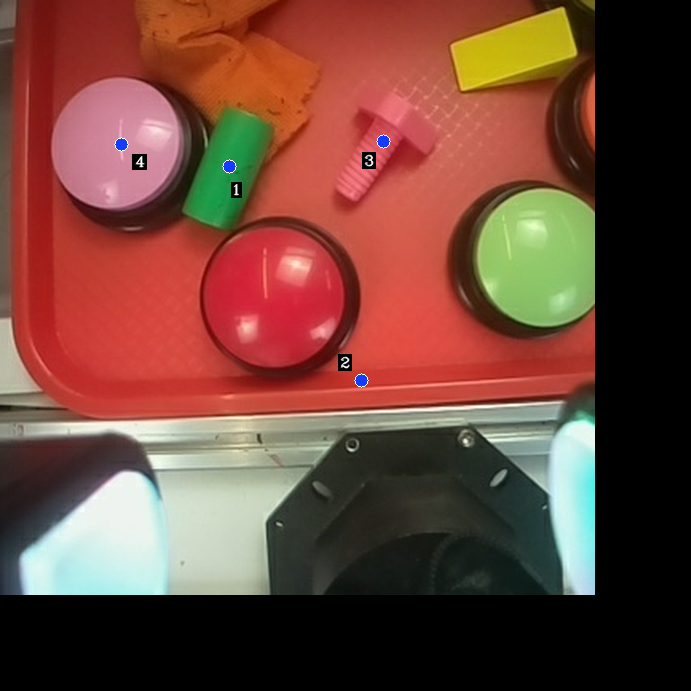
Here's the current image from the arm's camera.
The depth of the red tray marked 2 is 28.9 centimeters.
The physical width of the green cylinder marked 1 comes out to 2.8 centimeters.
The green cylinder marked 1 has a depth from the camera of 26.9 centimeters.
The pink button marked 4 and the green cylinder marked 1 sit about 5.7 centimeters from each other.
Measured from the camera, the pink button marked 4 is 26.7 centimeters away.
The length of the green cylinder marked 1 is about 6.1 centimeters.
